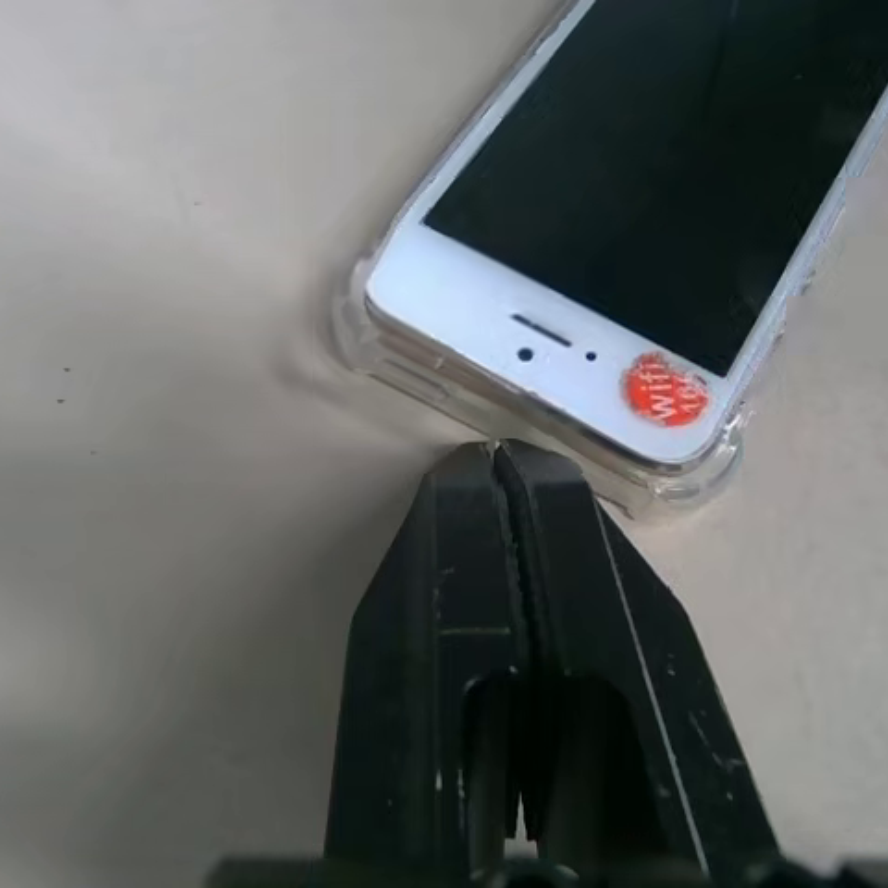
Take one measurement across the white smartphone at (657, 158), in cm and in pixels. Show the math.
Real size ≈ 5.3 cm
Endpoints: (510, 80), (819, 244)
Size in the image = √((819 − 510)² + (244 − 80)²) = 350 px
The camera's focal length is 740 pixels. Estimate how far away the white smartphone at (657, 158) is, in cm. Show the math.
Distance = focal length × real size ÷ size in the image = 740 × 5.3 ÷ 350 = 11.2 cm
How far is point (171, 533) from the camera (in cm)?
10.1
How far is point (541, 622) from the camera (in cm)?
6.2
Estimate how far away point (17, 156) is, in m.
0.12
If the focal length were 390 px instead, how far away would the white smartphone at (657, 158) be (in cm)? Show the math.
Distance = focal length × real size ÷ size in the image = 390 × 5.3 ÷ 350 = 5.9 cm
